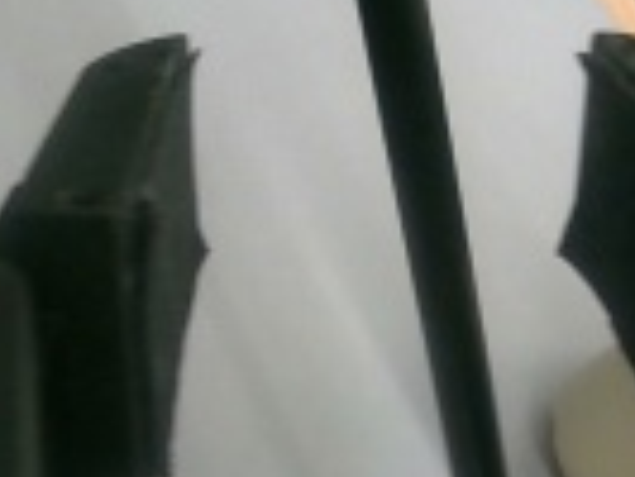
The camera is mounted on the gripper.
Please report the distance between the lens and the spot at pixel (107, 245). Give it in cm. Estimated at 7.6 centimetres.
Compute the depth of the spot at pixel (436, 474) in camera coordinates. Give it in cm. It's 22.5 centimetres away.
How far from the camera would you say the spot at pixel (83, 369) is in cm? The camera is 7.9 centimetres from the spot at pixel (83, 369).
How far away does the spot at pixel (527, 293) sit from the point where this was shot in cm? Its depth is about 28.1 centimetres.
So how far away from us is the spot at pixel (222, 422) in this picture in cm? Maybe 19.8 centimetres.
